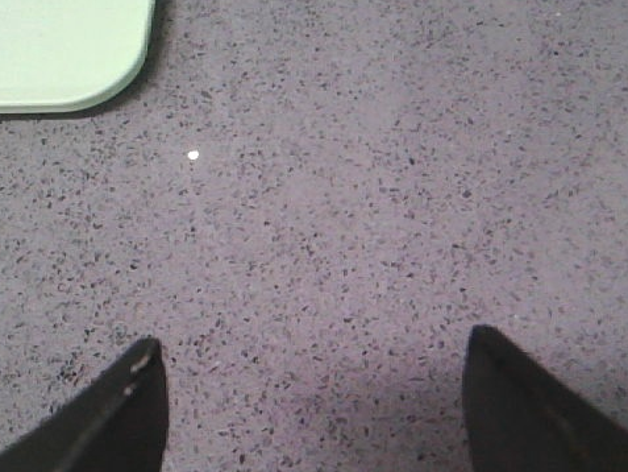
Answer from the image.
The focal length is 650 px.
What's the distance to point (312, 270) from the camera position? 25.4 cm.
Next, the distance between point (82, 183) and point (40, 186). 1.8 cm.
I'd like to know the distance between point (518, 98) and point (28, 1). 24.4 cm.
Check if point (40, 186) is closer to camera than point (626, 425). No.
